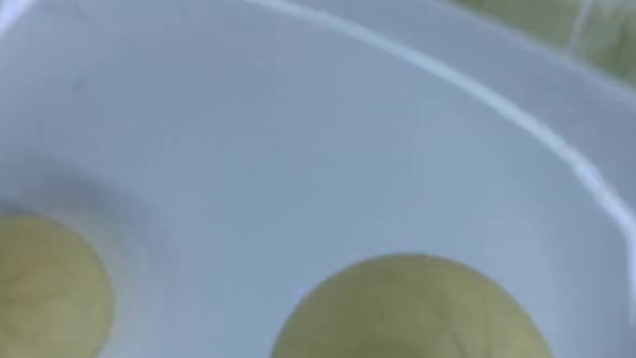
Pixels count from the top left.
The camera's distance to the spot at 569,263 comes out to 10.3 inches.
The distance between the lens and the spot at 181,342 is 11.7 inches.
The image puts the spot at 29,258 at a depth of 11.0 inches.
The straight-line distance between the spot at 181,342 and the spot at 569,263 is 4.7 inches.
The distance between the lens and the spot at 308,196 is 11.2 inches.
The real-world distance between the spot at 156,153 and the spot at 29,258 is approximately 1.9 inches.
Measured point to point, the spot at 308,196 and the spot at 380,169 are 0.9 inches apart.
